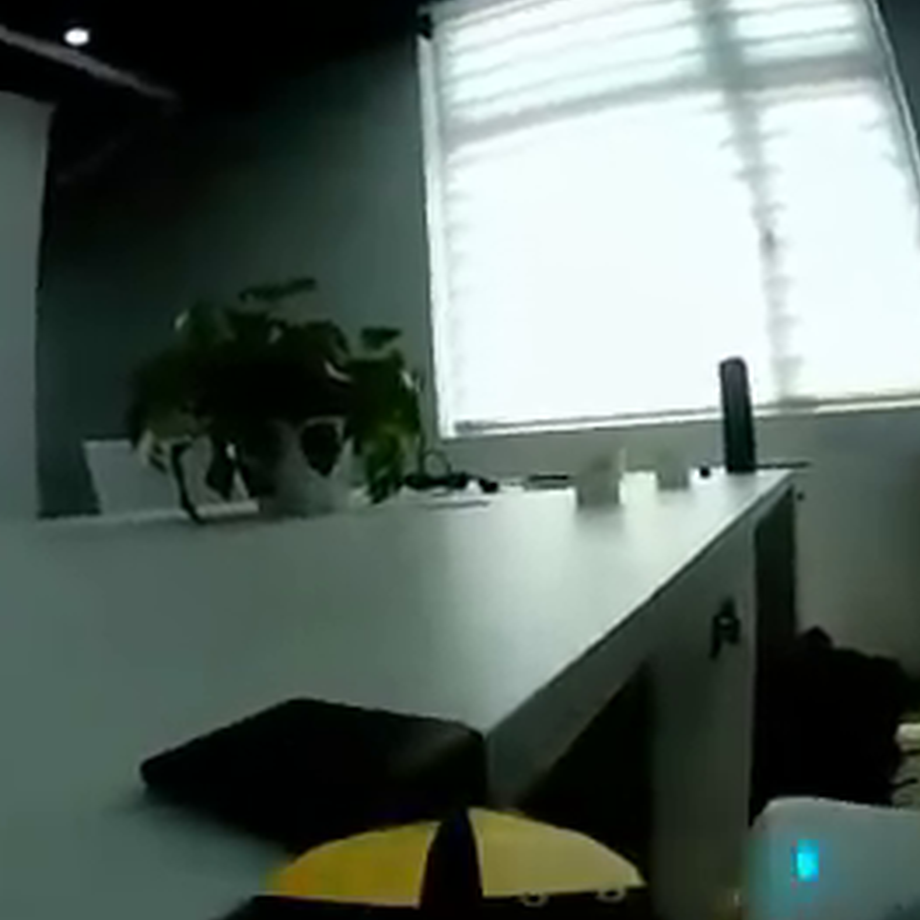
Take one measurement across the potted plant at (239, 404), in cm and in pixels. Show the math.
Real span ≈ 39.8 cm
Edge pixels: (126, 421), (413, 380)
Span in the image = sqrt((413 - 126)^2 + (421 - 380)^2) = 290 px
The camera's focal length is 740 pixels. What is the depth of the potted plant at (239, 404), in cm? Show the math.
Depth = focal length * real span / span in the image = 740 * 39.8 / 290 = 101.6 cm
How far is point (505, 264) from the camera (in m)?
2.54
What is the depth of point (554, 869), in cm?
8.6
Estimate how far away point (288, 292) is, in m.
1.00
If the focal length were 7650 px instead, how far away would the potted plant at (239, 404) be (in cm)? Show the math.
Depth = focal length * real span / span in the image = 7650 * 39.8 / 290 = 1049.9 cm
